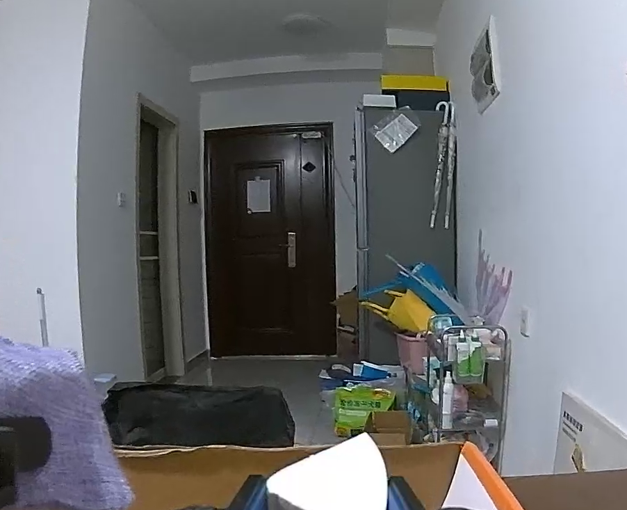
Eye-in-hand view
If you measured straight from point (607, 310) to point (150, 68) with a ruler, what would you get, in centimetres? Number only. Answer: 346
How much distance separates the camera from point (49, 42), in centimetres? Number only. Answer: 253
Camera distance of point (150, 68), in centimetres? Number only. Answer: 354
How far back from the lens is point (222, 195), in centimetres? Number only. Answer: 475
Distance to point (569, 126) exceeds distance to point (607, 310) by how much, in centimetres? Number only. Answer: 21
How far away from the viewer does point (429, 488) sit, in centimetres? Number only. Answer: 31
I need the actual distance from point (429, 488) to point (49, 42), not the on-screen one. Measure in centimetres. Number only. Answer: 307
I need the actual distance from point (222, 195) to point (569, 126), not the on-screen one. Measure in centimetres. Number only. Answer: 382
